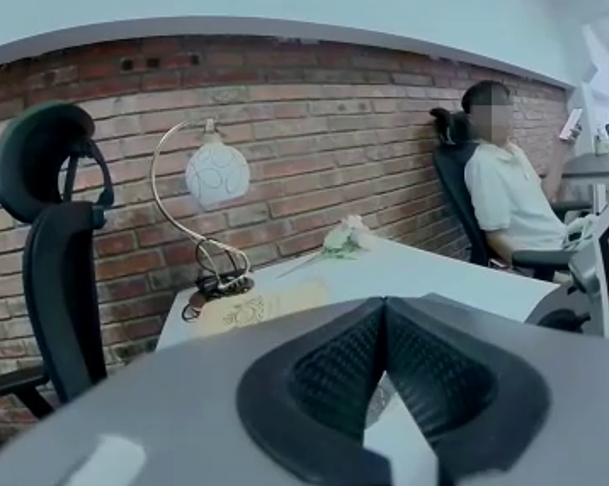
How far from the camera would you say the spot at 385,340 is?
roughly 4.2 in

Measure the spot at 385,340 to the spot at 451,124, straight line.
roughly 38.9 in

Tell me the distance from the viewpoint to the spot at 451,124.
roughly 31.3 in

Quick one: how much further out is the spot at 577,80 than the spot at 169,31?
roughly 26.1 in

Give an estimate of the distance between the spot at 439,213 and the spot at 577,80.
roughly 95.0 in

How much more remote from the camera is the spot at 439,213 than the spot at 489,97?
roughly 11.6 in

